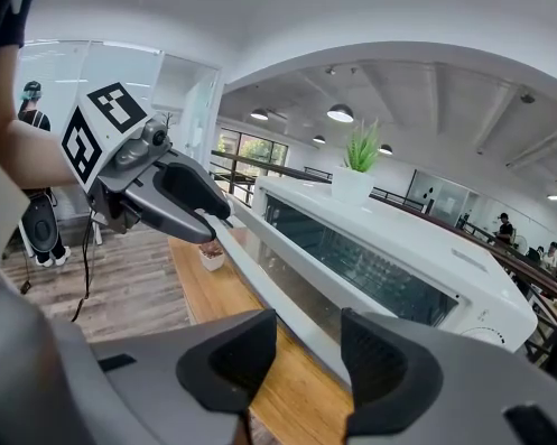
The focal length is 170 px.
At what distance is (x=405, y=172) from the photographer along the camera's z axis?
14.552 feet

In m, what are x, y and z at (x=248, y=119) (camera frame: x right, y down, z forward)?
(-1.010, -3.156, 4.834)

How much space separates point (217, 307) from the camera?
0.34 m

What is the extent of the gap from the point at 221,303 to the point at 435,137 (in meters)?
6.08

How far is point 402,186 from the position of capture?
14.986ft

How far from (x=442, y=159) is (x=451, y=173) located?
0.48m

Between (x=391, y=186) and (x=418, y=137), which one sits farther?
(x=391, y=186)

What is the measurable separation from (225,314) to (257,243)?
0.534 ft

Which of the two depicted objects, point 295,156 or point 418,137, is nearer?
point 418,137

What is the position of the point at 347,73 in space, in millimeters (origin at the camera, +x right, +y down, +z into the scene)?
(1253, -3028, 2572)

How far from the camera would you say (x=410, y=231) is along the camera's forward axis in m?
0.17

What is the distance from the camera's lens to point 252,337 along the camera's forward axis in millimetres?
72

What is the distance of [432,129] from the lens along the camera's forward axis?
3247 mm

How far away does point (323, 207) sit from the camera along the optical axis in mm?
203

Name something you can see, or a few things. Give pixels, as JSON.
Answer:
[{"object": "handle bar", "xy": [254, 267]}]

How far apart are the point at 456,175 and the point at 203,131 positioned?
6.25 m

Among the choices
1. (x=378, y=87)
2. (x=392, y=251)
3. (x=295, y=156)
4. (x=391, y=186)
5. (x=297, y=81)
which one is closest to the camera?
(x=392, y=251)

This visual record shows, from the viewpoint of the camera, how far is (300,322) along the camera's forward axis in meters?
0.10
